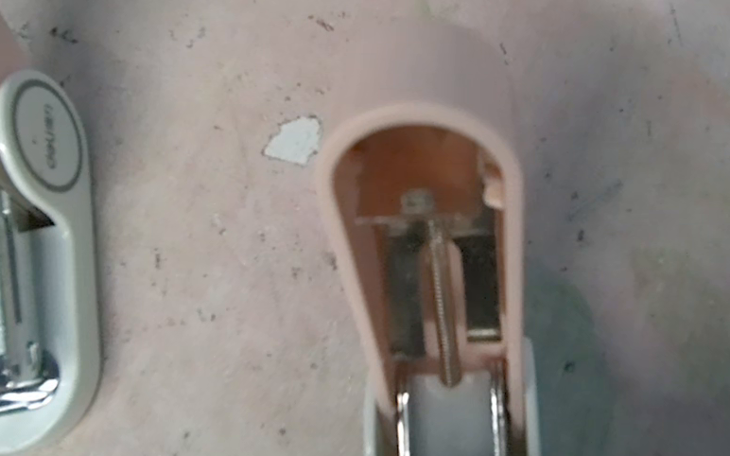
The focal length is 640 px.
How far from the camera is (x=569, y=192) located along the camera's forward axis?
0.410 ft

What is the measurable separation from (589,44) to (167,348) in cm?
10.5

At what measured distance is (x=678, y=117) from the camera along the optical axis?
0.123m

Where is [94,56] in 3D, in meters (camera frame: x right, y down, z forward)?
(-0.060, -0.037, 0.152)

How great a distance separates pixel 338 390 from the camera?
12.9 cm

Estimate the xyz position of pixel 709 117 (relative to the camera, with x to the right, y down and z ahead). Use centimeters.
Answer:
(7.1, -2.1, 12.1)

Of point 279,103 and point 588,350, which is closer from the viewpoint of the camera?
point 588,350

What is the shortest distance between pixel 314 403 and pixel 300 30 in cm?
7.4

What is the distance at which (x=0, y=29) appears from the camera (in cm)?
13.0

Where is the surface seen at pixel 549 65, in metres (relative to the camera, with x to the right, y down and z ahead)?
(0.040, -0.032, 0.130)

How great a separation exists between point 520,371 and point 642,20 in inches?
3.08

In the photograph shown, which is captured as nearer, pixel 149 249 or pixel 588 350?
pixel 588 350

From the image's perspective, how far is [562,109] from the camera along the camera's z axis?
0.128 meters

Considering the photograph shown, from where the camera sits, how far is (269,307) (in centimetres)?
13.4

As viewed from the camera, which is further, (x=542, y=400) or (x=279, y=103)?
(x=279, y=103)

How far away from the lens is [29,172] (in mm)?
127

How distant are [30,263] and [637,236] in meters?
0.119

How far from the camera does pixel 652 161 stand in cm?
12.3

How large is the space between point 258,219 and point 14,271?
0.044 m

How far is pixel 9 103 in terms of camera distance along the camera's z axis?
0.413ft

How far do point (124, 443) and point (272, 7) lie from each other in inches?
3.54
